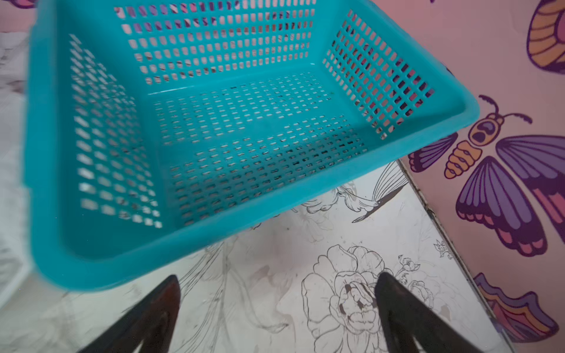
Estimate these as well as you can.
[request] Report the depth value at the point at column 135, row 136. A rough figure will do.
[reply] approx. 21 centimeters
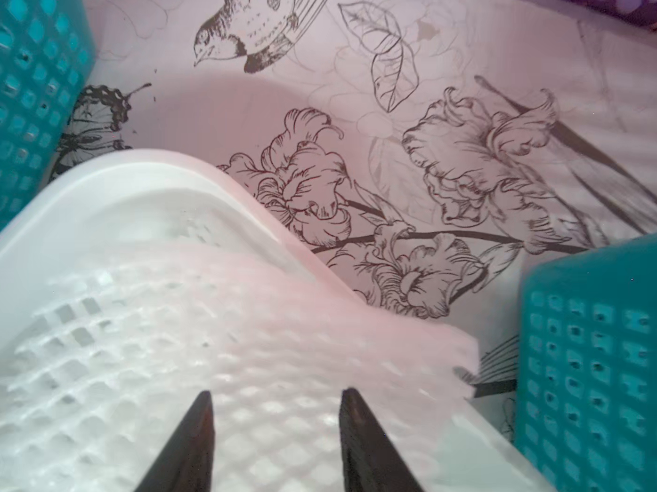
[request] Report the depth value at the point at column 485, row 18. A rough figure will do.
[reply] approx. 21 centimeters
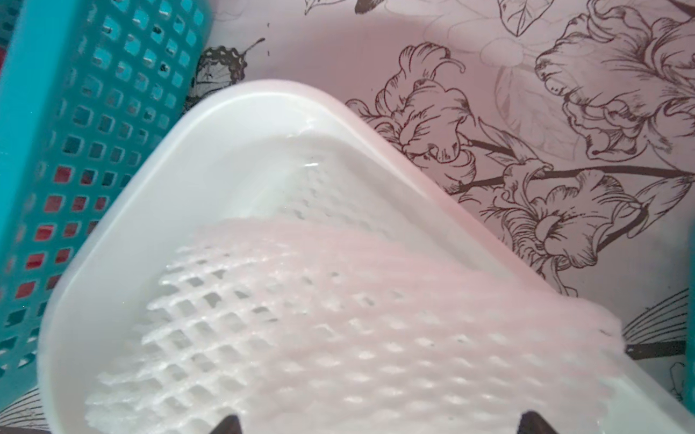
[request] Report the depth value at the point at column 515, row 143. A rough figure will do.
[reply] approx. 18 centimeters
